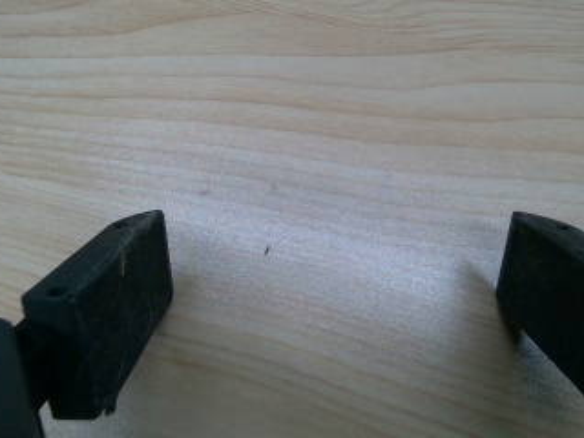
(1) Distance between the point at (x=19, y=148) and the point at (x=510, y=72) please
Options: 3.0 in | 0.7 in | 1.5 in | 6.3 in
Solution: 6.3 in
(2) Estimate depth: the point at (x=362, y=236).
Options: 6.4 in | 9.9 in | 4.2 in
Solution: 4.2 in
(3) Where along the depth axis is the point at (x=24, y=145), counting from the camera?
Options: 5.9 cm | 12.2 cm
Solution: 12.2 cm
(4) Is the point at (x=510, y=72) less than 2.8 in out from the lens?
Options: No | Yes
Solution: No
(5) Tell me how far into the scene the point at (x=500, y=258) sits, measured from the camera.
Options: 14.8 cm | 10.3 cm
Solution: 10.3 cm
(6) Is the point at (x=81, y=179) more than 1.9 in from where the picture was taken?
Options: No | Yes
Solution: Yes
